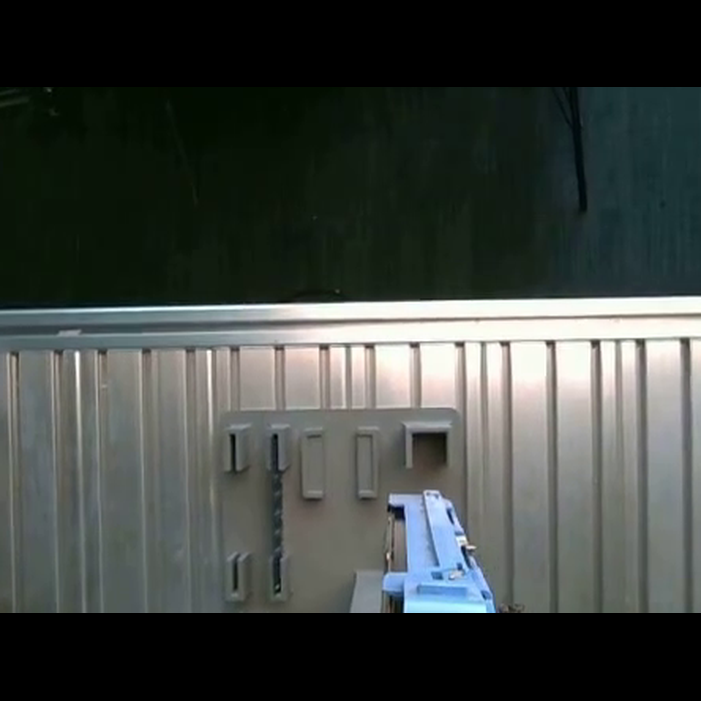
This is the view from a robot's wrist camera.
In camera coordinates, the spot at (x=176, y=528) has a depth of 1.8 ft.
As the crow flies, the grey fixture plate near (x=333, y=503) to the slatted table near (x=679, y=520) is 1.0 ft.
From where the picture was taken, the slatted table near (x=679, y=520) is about 1.7 ft away.
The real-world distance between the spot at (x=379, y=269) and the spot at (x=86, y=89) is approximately 2.5 ft.
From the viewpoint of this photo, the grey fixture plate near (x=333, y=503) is 1.7 ft away.
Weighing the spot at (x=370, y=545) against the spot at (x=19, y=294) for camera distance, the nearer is the spot at (x=370, y=545).
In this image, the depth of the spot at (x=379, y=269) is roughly 4.4 ft.
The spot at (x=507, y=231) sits 4.4 ft from the camera.
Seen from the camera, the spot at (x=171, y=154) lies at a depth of 4.6 ft.
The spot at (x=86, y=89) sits 4.7 ft from the camera.
